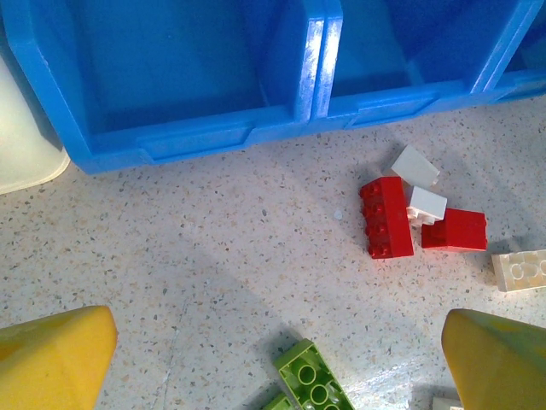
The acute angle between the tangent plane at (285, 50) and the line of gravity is 1°.
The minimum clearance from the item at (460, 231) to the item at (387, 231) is 0.030 m.
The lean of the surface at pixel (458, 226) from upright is 89°.
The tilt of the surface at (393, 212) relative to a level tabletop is 3°.
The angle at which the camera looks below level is 73°.
